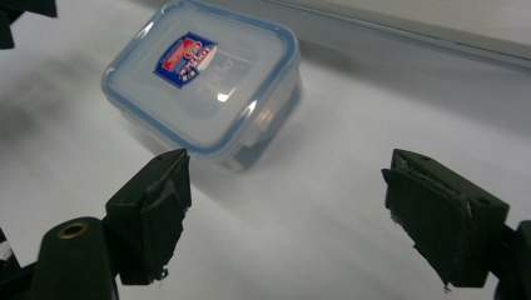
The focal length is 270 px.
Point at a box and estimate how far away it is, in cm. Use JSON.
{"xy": [202, 80], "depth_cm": 15.9}
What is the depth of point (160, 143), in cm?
21.8
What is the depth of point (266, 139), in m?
0.190
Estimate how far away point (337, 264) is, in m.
0.146
